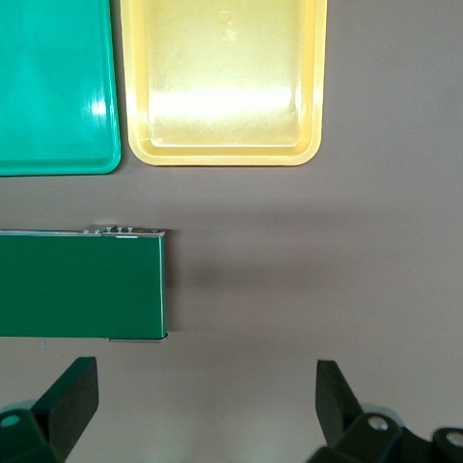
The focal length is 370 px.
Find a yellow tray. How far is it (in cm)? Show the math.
Location: (225, 74)
Edges: (125, 82), (322, 82)
Size in the image = 322 - 125 = 197 px
True size ≈ 26.3 cm
Distance from the camera = focal length × true size / size in the image = 370 × 26.3 / 197 = 49.4 cm
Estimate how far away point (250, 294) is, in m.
0.589
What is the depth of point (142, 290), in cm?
51.9
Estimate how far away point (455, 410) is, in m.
0.634
